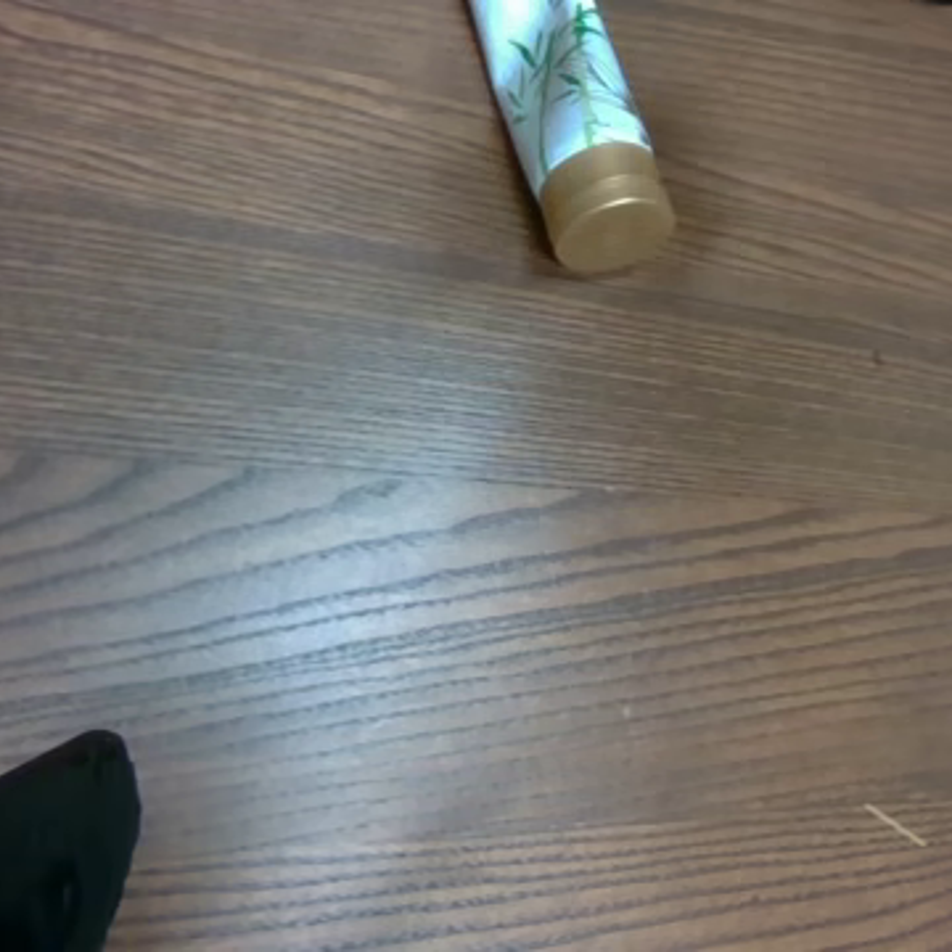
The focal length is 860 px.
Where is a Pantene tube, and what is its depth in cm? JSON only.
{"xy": [556, 78], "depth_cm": 33.2}
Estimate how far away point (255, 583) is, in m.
0.275
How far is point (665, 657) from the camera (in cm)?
32.4
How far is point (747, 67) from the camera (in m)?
0.419
